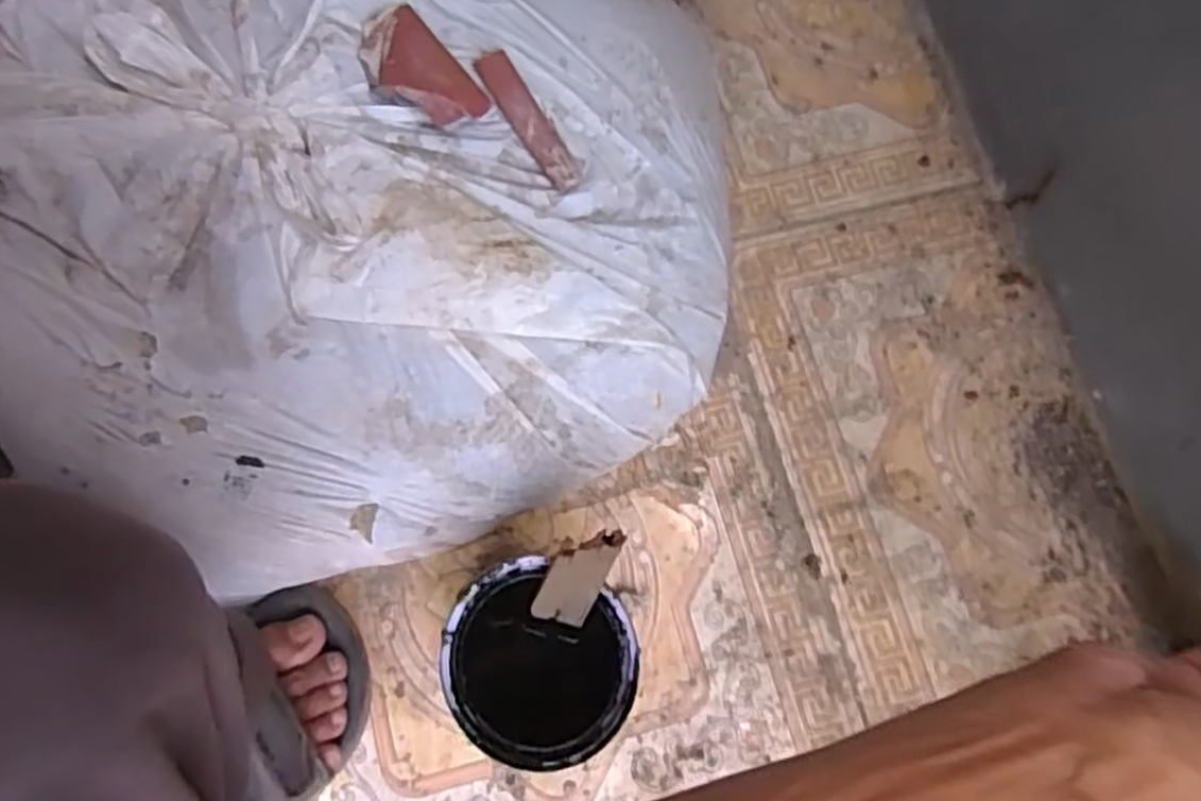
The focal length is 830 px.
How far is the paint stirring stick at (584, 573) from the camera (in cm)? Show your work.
Edge pixels: (614, 529), (566, 626)
Real size ≈ 5.7 cm
Size in pixels = √((614 − 566)² + (626 − 529)²) = 108 px
Depth = focal length × real size ÷ size in pixels = 830 × 5.7 ÷ 108 = 43.8 cm
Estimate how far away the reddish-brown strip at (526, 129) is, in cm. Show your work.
Edge pixels: (484, 54), (573, 188)
Real size ≈ 10.2 cm
Size in pixels = √((573 − 484)² + (188 − 54)²) = 161 px
Depth = focal length × real size ÷ size in pixels = 830 × 10.2 ÷ 161 = 52.6 cm
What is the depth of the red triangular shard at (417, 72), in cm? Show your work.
Edge pixels: (384, 9), (480, 118)
Real size ≈ 9.3 cm
Size in pixels = √((480 − 384)² + (118 − 9)²) = 145 px
Depth = focal length × real size ÷ size in pixels = 830 × 9.3 ÷ 145 = 53.2 cm
